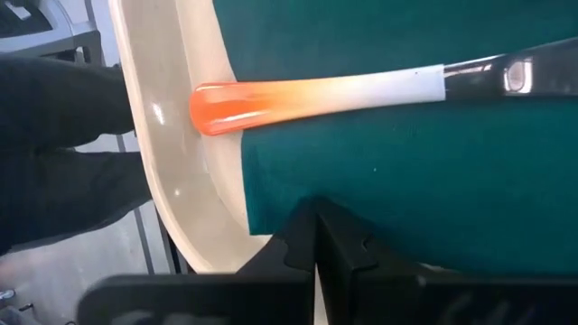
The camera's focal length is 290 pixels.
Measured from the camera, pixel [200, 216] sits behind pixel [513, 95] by 5.8 cm.
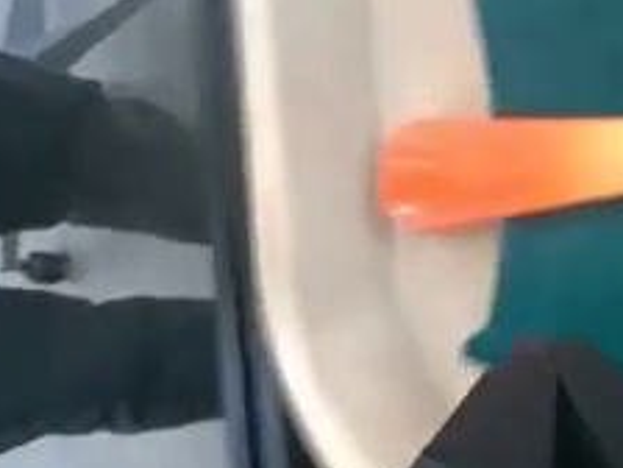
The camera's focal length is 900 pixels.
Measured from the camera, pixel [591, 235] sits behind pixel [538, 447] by 8.2 cm.
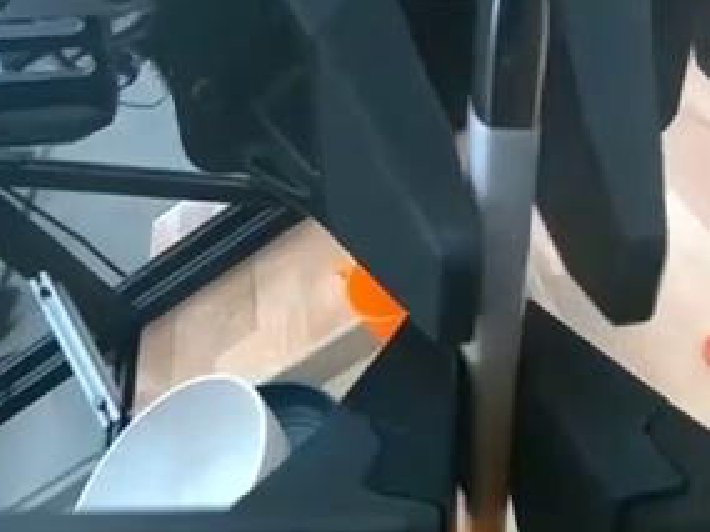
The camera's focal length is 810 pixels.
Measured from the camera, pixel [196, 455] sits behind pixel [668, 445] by 45.2 cm.
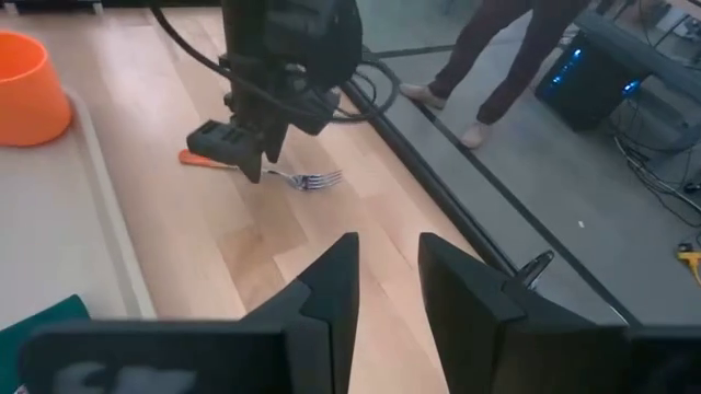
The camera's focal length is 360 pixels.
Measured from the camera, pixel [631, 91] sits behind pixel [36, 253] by 191.1 cm.
